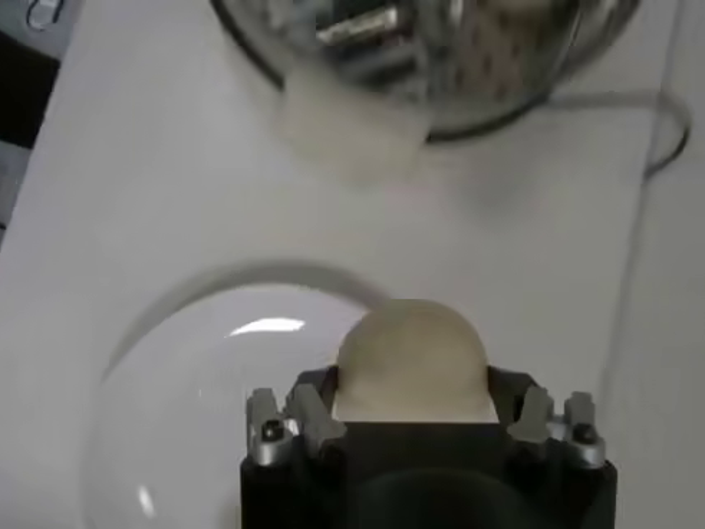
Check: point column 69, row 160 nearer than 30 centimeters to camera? no
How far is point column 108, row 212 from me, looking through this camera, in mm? 442 millimeters
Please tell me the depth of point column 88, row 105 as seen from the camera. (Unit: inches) 17.6 inches
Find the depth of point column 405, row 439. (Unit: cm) 15.3 centimeters
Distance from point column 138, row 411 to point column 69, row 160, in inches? 9.2 inches
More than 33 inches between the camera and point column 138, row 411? no
